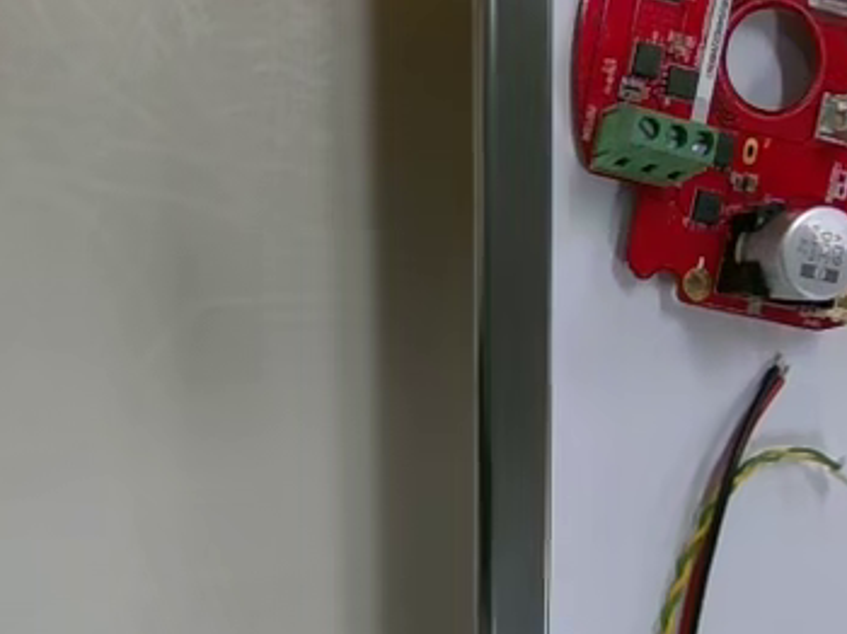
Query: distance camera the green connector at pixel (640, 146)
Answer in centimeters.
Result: 16.1 cm
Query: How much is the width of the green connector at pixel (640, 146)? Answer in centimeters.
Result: 1.2 cm
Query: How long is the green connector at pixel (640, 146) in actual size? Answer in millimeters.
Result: 22 mm
